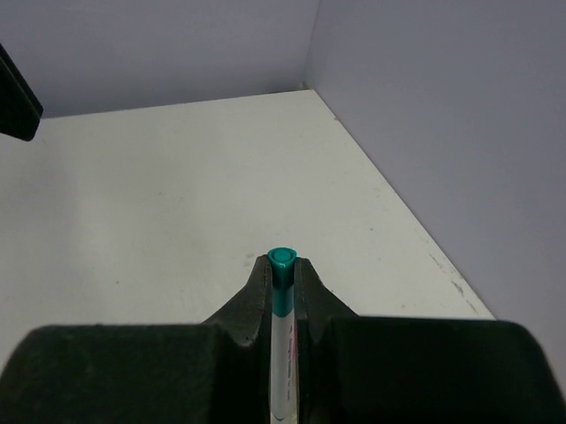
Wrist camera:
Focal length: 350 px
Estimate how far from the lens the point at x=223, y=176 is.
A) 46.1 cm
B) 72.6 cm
A) 46.1 cm
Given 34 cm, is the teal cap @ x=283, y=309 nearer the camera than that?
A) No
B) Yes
B) Yes
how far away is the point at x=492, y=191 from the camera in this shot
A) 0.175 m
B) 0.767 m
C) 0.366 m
C) 0.366 m
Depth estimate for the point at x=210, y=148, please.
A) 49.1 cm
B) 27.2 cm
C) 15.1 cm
A) 49.1 cm
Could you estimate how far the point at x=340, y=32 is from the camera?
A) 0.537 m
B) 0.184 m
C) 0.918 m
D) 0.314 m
A) 0.537 m
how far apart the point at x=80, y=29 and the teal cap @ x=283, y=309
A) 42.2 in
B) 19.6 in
B) 19.6 in
